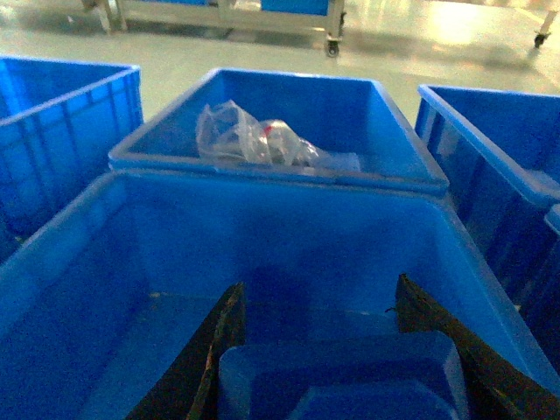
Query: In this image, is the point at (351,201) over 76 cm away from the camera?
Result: No.
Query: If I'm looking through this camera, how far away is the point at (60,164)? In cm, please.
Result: That's 52.5 cm.
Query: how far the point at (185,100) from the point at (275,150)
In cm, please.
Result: Best guess: 16.5 cm.
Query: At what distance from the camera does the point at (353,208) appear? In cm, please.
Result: I'd say 34.0 cm.
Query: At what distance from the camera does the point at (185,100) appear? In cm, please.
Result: I'd say 55.0 cm.
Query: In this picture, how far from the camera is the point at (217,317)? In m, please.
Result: Estimated at 0.080 m.
